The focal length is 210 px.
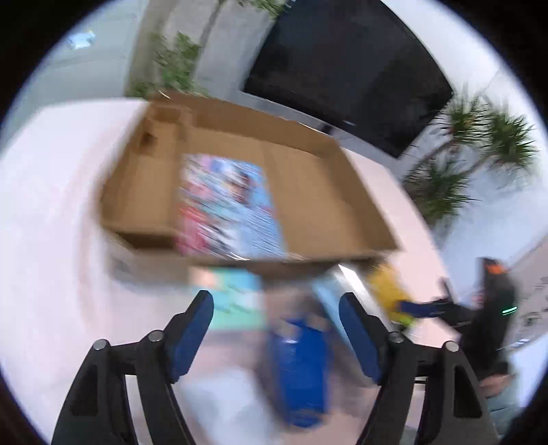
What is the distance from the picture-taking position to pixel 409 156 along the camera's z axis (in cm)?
118.3

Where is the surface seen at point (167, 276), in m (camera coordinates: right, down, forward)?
(-0.136, 0.057, 0.241)

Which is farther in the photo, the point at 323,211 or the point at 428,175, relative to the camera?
the point at 428,175

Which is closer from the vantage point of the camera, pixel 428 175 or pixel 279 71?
pixel 279 71

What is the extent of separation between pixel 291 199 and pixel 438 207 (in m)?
1.17

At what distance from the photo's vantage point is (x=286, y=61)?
607 mm

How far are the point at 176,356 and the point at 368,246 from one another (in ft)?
1.33

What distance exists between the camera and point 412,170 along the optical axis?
3.975 ft

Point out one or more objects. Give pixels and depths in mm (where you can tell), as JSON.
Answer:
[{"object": "dark screen", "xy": [349, 68], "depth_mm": 644}, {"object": "teal flat box", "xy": [236, 298]}, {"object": "colourful flat box", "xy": [229, 205]}, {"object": "silver metal cylinder", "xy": [349, 280], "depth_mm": 236}, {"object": "shallow cardboard box", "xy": [328, 191], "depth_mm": 465}, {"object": "yellow package", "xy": [387, 291], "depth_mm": 245}]

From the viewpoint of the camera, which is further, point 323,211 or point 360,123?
point 360,123

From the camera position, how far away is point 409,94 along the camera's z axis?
732 mm

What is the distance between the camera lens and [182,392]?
18.0 centimetres

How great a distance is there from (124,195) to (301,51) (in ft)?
2.55

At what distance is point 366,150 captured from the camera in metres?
1.16

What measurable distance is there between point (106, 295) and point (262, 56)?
33.08 inches

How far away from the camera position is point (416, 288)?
45.4cm

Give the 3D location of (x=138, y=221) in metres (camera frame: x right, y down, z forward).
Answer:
(-0.181, -0.014, 0.241)

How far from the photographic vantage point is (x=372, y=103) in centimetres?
78.9
